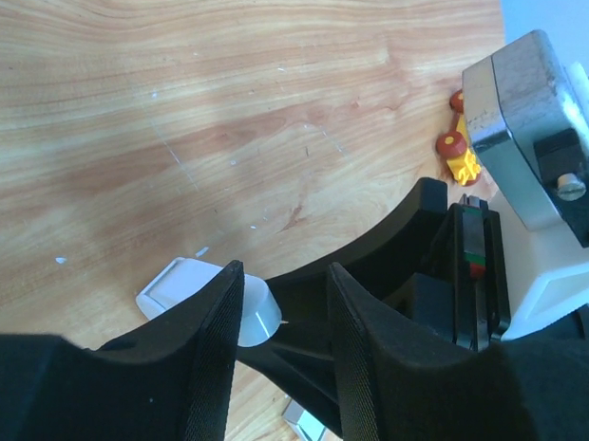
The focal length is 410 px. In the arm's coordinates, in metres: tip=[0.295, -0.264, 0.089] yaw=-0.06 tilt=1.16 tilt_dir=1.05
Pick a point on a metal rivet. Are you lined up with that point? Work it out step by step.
Metal rivet: pixel (570, 184)
Spot straight below the gripper: (181, 263)
Offset right in the picture ≈ -0.001 m
Offset up in the picture ≈ 0.021 m
Picture right, in the arm's axes = (cos(yaw), sin(yaw)) = (cos(-0.06), sin(-0.06)) = (0.998, -0.060)
Picture up, in the arm's axes = (-sin(yaw), cos(yaw)) = (0.060, 0.998)
Move = offset right × picture right + offset up × picture up = -0.001 × (0.998, -0.060) + 0.021 × (0.060, 0.998) = (0.000, 0.021) m
Target = tip + move = (0.295, -0.264) + (0.000, 0.021) = (0.295, -0.243) m
Length of the move = √(0.000² + 0.021²) = 0.021 m
Lined up (within 0.02 m)? 0.021 ≥ 0.02, so no
